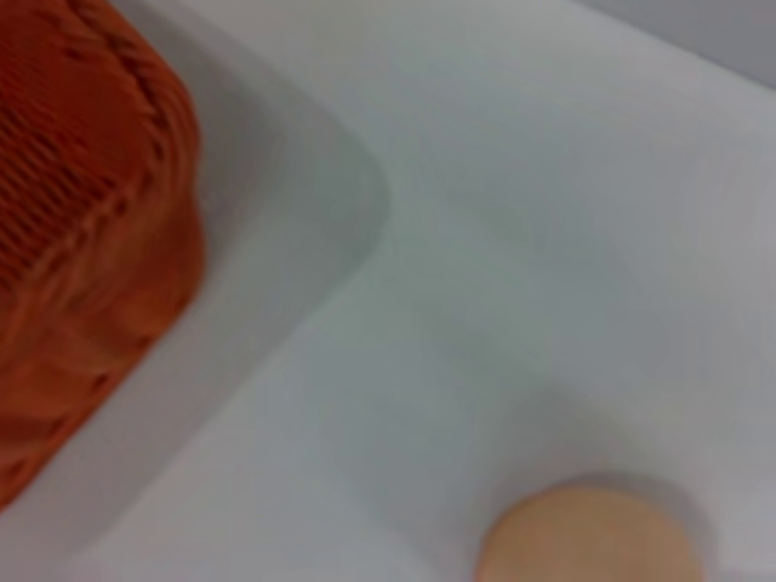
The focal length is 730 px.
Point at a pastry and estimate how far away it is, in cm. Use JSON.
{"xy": [587, 541], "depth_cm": 22.2}
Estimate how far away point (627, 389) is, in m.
0.240
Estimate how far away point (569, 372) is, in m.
0.245
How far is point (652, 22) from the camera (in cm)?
28.2
